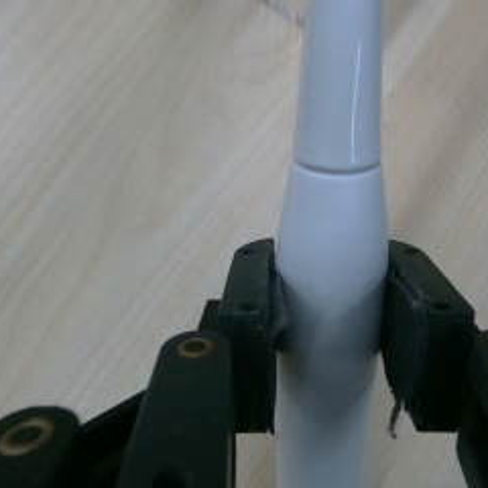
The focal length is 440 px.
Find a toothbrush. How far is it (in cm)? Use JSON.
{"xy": [330, 253], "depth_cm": 8.5}
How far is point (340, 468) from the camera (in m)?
0.114
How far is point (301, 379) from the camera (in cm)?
9.7
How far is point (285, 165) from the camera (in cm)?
19.4
